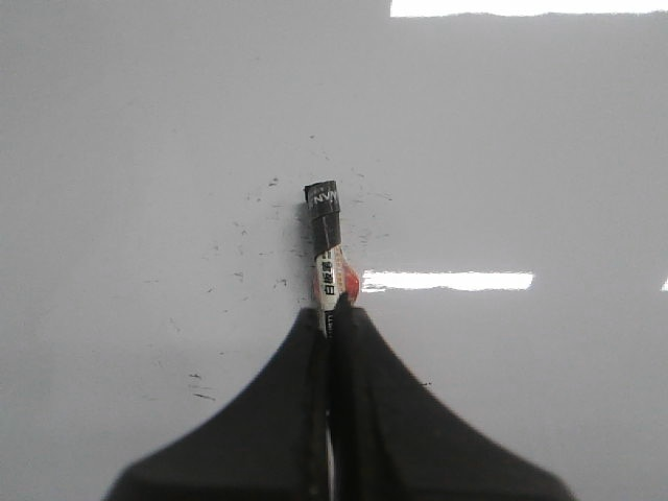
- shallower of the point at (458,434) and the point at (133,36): point at (458,434)
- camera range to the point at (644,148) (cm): 35.5
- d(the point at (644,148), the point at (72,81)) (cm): 39.6
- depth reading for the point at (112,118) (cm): 35.2
